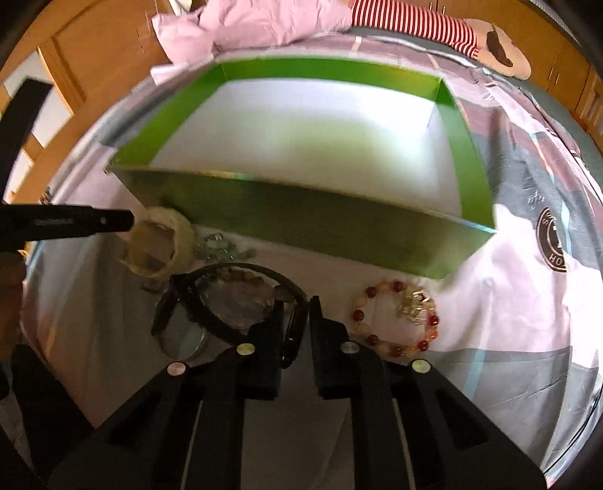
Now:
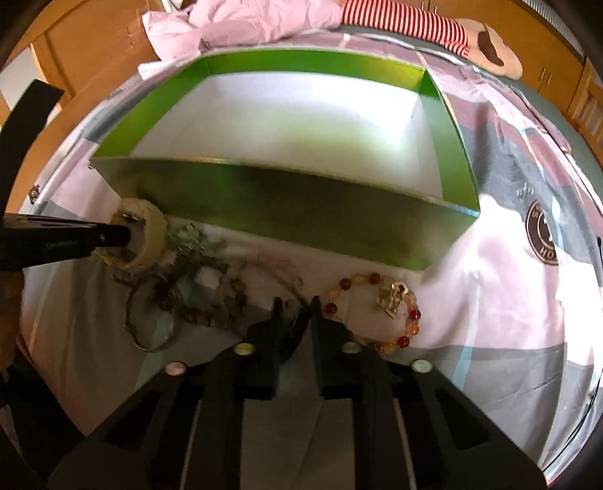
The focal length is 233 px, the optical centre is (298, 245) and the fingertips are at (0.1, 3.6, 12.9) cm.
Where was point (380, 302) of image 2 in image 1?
[402, 308]
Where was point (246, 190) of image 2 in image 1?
[268, 204]
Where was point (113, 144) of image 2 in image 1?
[132, 153]
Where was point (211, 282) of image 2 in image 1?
[240, 291]
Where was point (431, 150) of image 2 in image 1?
[449, 160]
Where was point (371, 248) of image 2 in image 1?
[393, 258]
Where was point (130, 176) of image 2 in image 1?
[153, 185]
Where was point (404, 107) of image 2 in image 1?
[420, 115]
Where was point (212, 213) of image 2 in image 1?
[240, 224]
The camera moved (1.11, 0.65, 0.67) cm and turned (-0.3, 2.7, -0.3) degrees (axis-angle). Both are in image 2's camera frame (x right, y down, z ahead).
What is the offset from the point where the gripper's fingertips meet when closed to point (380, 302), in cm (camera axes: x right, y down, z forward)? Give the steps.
Same point in image 1: (402, 308)
Lens distortion: too large to triangulate
Depth by eye ≈ 13.9 cm
Right of the camera ≈ 5.2 cm
Down from the camera ≈ 3.6 cm
Offset = (right, down, depth) - fingertips = (5.2, 3.6, 13.9) - (0.1, 3.6, 12.9) = (5.1, 0.0, 1.0) cm
Between the fingers? no
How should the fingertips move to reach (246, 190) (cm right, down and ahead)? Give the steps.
Same point in image 1: (268, 204)
Lens distortion: too large to triangulate
Depth by eye ≈ 11.7 cm
Right of the camera = (x - centre x) · depth / focal length = (246 - 298) · 11.7 / 233 = -2.6 cm
Down from the camera = (y - centre y) · depth / focal length = (190 - 245) · 11.7 / 233 = -2.8 cm
Offset = (right, down, depth) - fingertips = (-2.6, -2.8, 11.7) - (0.1, 3.6, 12.9) = (-2.7, -6.4, -1.2) cm
Between the fingers? no
